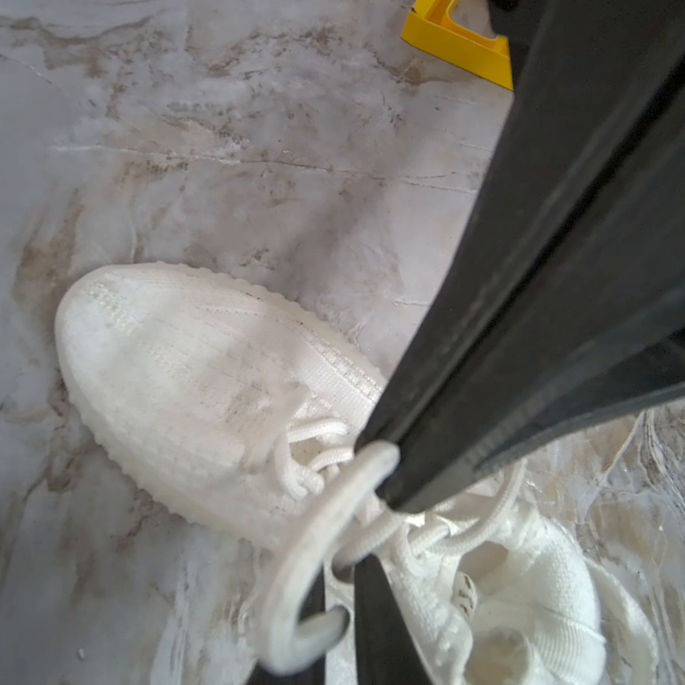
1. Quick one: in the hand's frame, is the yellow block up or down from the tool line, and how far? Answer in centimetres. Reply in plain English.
Should be 15 centimeters up.
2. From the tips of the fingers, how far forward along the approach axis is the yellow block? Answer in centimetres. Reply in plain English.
I'd say 24 centimeters.
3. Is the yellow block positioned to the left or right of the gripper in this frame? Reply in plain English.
Right, judging by the image.
